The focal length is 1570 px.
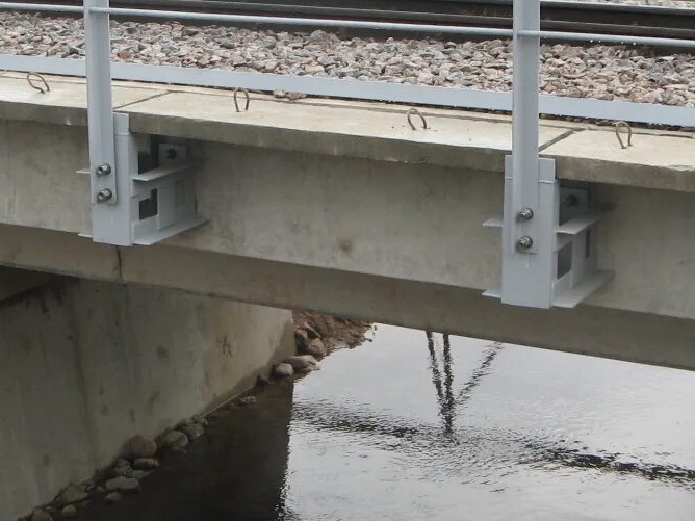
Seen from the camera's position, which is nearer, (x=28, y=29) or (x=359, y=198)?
(x=359, y=198)

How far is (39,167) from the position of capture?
8.41 m

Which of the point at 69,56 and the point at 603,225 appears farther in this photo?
the point at 69,56

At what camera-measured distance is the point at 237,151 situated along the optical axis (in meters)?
7.81

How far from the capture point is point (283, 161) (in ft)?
25.2

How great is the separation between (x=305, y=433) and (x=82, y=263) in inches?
204

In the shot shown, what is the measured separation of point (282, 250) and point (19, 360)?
4730mm

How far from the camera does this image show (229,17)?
6.60m

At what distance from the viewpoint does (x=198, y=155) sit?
26.0 feet

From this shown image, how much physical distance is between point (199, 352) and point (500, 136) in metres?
7.81

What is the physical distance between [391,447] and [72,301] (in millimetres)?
3194

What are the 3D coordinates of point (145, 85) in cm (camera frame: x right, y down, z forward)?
(-106, -92, 817)

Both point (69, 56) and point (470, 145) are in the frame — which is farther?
point (69, 56)

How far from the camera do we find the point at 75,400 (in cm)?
1255

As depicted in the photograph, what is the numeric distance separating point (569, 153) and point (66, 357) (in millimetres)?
6861

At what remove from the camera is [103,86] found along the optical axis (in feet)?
24.3

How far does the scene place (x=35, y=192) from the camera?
8472 mm

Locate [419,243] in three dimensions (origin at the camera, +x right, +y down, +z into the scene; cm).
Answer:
(34, -8, 735)

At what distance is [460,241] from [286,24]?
4.26 feet

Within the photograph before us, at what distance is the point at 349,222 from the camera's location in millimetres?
7557

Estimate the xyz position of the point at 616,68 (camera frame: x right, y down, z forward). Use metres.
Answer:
(1.39, -1.00, 8.18)
